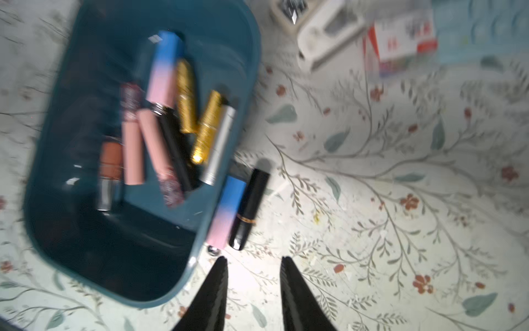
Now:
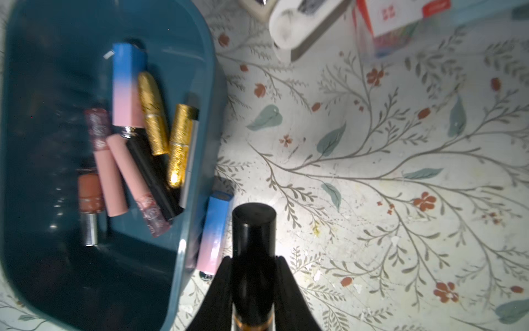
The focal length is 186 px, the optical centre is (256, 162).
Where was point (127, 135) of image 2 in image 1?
[158, 111]
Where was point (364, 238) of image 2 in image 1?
[357, 229]
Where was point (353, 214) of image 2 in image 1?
[350, 206]
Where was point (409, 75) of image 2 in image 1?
[403, 96]
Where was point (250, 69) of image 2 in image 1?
[274, 72]
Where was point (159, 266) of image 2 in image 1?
[166, 239]
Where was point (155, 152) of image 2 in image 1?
[184, 129]
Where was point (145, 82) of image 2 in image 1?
[182, 67]
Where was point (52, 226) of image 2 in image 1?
[72, 184]
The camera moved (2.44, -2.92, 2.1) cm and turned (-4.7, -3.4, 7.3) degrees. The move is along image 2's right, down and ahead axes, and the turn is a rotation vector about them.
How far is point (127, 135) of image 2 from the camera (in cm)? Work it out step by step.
Same point in image 1: (158, 111)
Lens distortion: small
With the camera's turn undone = (158, 111) rotated by (4.7, 3.4, -7.3) degrees = (163, 108)
Shift in x = 163 - 127 = 36 px
Pixels from centre = 163 - 256 = -93 px
Depth = (focal length * move right - pixels from centre * move ahead) / shift = (186 * 2.44 - (-93) * 2.1) / 36 = (453.84 - (-195.3)) / 36 = 649.14 / 36 = 18.0 cm
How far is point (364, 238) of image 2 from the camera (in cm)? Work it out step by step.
Same point in image 1: (357, 229)
Lens distortion: small
With the camera's turn undone = (357, 229) rotated by (4.7, 3.4, -7.3) degrees = (376, 200)
Shift in y = 200 - 238 = -38 px
Pixels from centre = 200 - 162 = 38 px
Depth = (focal length * move down - pixels from centre * move ahead) / shift = (186 * (-2.92) - 38 * 2.1) / (-38) = (-543.12 - 79.8) / (-38) = -622.92 / (-38) = 16.4 cm
